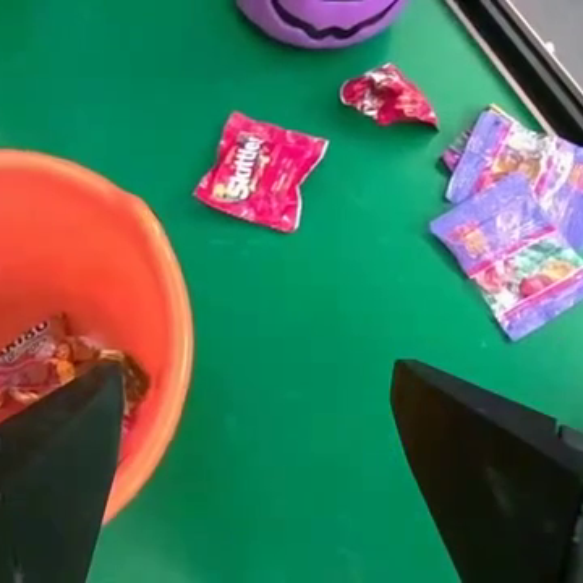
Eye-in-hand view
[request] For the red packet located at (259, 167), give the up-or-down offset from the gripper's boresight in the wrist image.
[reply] Up: 0.9cm
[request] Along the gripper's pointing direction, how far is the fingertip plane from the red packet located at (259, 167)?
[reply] 27.8cm
